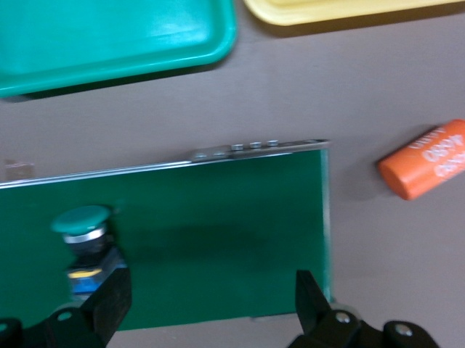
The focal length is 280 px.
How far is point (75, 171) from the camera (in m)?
0.295
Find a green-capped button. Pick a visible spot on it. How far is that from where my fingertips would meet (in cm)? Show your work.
Where the fingertips would meet: pixel (215, 277), depth ~ 16.4 cm
Green-capped button: pixel (78, 221), depth ~ 21.7 cm
Forward = object depth - fingertip depth = 21.7 - 16.4 = 5.3 cm
Right of the fingertips ~ -11.0 cm
Down from the fingertips ~ -2.4 cm
Distance = sqrt(forward**2 + right**2 + down**2) = sqrt(5.3**2 + (-11.0)**2 + (-2.4)**2) = 12.4 cm
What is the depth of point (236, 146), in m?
0.234
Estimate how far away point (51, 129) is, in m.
0.285
